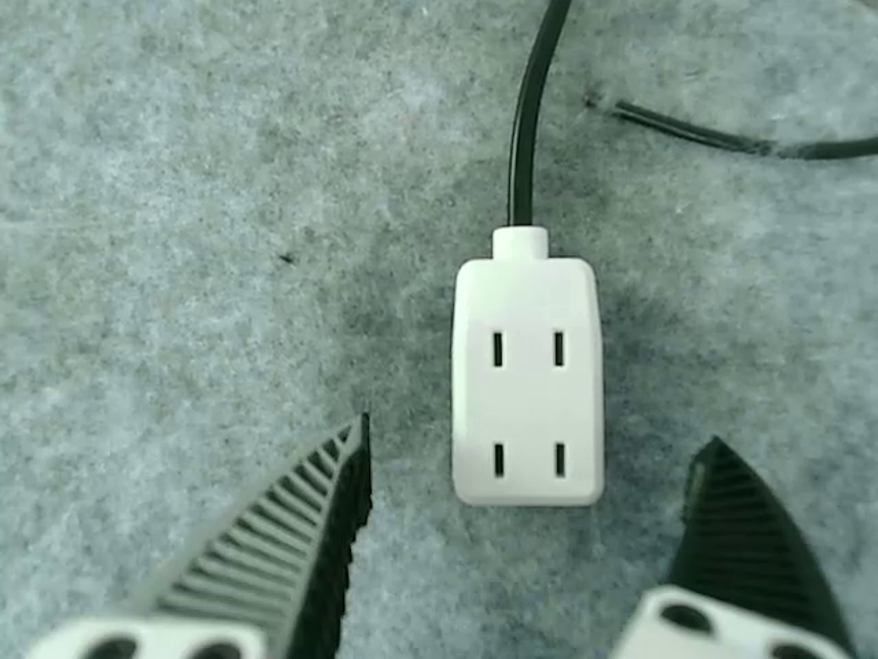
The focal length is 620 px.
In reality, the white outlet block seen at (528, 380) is 3 centimeters wide.
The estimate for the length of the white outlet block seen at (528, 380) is 5 centimeters.
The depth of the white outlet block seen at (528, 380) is 11 centimeters.
